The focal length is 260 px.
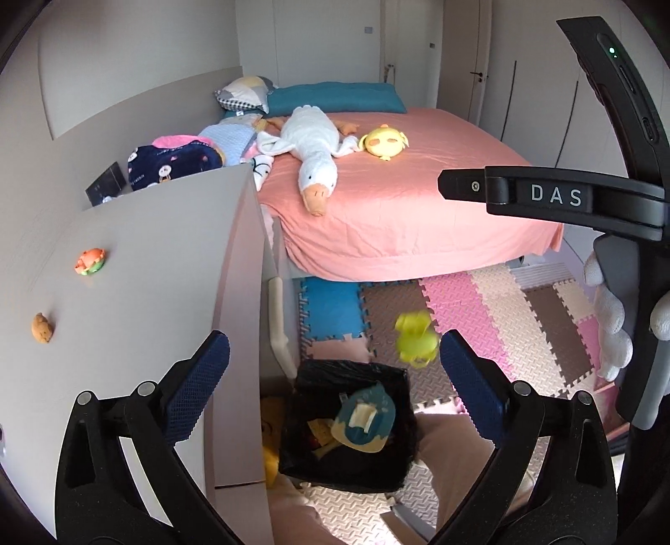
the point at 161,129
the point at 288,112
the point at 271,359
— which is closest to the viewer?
the point at 271,359

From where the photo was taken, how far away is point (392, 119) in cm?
155.9

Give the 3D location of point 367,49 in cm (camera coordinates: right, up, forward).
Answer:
(34.5, 244.4, 212.2)

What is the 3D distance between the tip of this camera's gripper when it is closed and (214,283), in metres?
0.169

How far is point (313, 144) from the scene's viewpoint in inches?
37.85

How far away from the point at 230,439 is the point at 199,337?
9.9cm

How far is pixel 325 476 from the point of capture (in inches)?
20.29

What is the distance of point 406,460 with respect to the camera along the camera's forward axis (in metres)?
0.499

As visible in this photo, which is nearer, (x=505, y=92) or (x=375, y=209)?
(x=375, y=209)

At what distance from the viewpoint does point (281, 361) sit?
60.2cm

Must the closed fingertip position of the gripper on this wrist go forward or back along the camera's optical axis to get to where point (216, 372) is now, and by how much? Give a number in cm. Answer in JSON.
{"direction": "back", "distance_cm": 3.9}

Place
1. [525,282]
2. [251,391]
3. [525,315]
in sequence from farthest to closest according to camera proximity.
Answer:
[525,282] → [525,315] → [251,391]

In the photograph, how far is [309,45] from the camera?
6.574ft

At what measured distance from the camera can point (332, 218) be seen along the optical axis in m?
0.877

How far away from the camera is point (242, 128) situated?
1021 mm

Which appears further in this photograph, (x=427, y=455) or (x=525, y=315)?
(x=525, y=315)

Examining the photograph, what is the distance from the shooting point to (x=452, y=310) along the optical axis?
105.8cm

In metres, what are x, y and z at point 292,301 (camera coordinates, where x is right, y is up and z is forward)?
(-0.153, -0.117, 0.884)

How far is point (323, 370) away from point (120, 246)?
2.015ft

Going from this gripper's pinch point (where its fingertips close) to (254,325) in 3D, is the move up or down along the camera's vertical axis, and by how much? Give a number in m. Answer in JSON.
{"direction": "down", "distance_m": 0.052}

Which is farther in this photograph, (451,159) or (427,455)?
(451,159)

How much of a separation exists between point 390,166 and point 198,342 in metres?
1.023

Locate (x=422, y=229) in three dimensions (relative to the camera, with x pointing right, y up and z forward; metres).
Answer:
(0.336, 0.147, 0.961)

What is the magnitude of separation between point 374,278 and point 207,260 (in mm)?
903

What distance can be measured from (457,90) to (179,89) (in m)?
2.854

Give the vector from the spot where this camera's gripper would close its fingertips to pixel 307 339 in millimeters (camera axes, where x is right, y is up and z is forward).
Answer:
(-114, -254, 878)

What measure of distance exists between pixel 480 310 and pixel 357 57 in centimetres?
282.3
